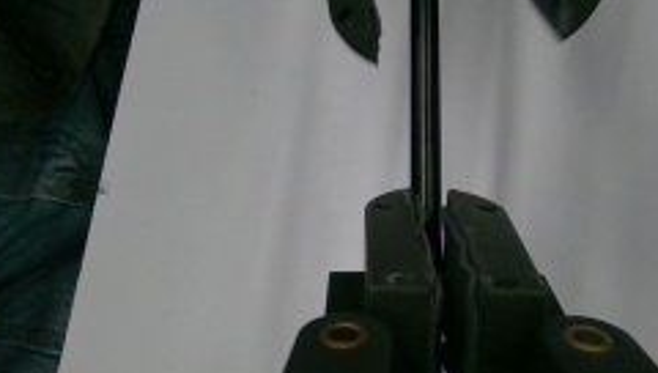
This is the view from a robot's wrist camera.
<question>how about the point at (64, 303), is it farther than 9 inches from the camera
Reply YES or NO.</question>
<answer>YES</answer>
<question>how about the point at (645, 193), is it farther than 4.8 inches from the camera
Reply YES or NO.</question>
<answer>YES</answer>
<question>how about the point at (577, 149), is it farther than 20 inches from the camera
Reply YES or NO.</question>
<answer>NO</answer>
<question>how about the point at (1, 28), is it farther than 16 inches from the camera
Reply YES or NO.</question>
<answer>NO</answer>
<question>how about the point at (58, 223), is it farther than 5 inches from the camera
Reply YES or NO.</question>
<answer>YES</answer>
